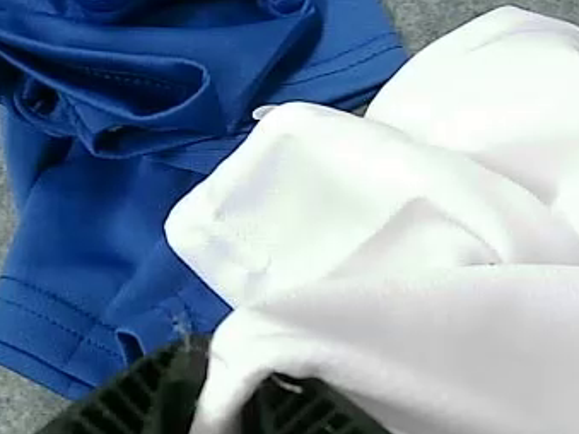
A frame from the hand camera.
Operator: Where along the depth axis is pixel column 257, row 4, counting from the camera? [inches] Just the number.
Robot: 10.3
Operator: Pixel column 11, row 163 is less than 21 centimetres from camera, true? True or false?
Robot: False
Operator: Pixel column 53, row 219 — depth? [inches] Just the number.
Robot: 9.9
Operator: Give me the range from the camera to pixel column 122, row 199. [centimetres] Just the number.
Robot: 25.5
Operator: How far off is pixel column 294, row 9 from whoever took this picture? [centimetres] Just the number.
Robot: 26.2
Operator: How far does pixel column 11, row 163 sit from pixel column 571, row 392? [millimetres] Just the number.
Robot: 208
